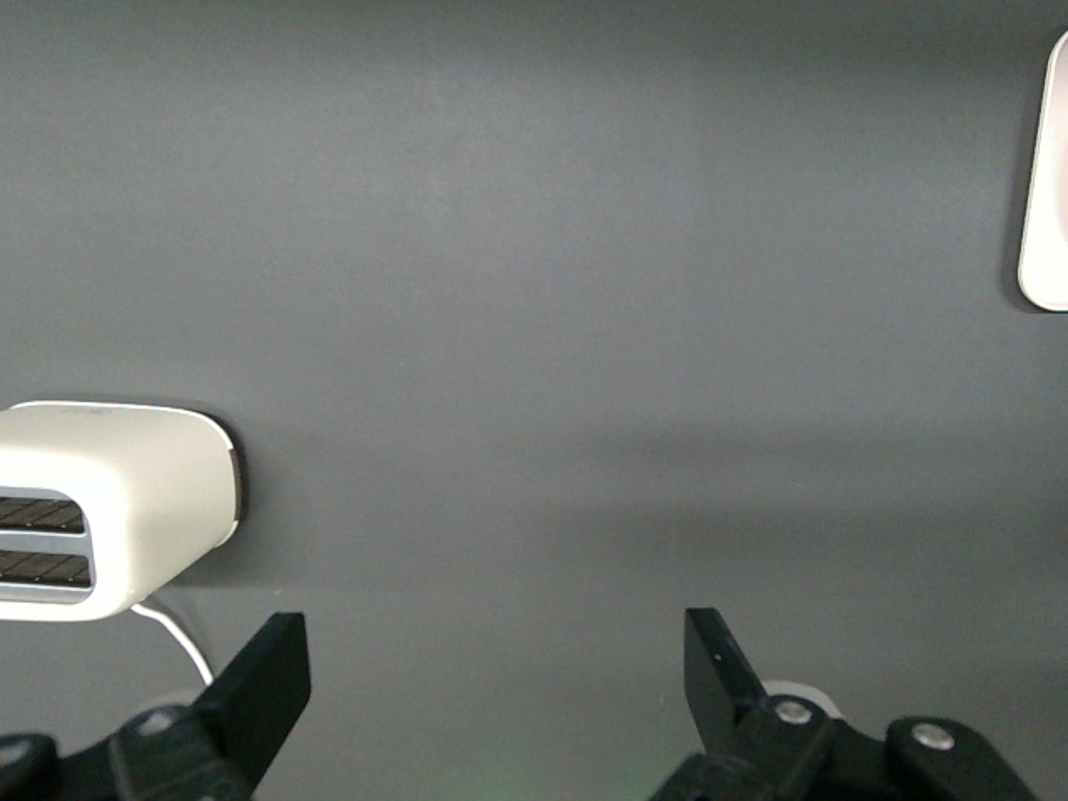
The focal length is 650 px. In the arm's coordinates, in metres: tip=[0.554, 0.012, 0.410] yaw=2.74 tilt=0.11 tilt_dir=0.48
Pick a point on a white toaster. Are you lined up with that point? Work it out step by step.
White toaster: at (109, 509)
Spot straight below the gripper: (561, 395)
Offset right in the picture ≈ -0.318 m
Offset up in the picture ≈ -0.055 m
Picture right, in the arm's axes = (cos(yaw), sin(yaw)) = (cos(2.74), sin(2.74)) = (-0.920, 0.391)
Picture up, in the arm's axes = (-sin(yaw), cos(yaw)) = (-0.391, -0.920)
Move = offset right · picture right + offset up · picture up = -0.318 · (-0.920, 0.391) + (-0.055) · (-0.391, -0.920) = (0.314, -0.074) m
New position = tip + move = (0.554, 0.012) + (0.314, -0.074) = (0.868, -0.062) m
Distance to move = √(0.314² + (-0.074)²) = 0.323 m
Lined up (within 0.02 m)? 0.323 ≥ 0.02, so no
